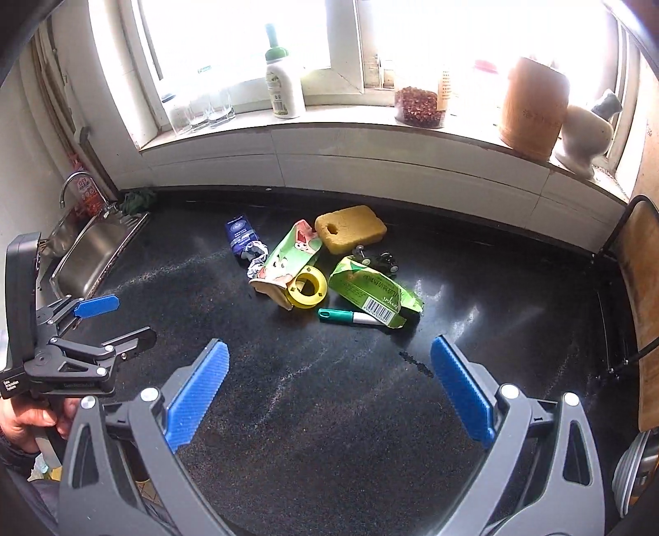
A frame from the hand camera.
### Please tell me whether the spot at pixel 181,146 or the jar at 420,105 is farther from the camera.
The spot at pixel 181,146.

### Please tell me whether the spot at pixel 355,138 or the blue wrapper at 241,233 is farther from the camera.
The blue wrapper at 241,233.

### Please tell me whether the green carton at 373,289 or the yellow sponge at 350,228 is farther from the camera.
The yellow sponge.

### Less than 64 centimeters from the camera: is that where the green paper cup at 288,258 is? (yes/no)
Yes.

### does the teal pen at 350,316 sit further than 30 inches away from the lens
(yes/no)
No.

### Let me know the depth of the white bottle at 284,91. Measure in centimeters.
About 32.0 centimeters.

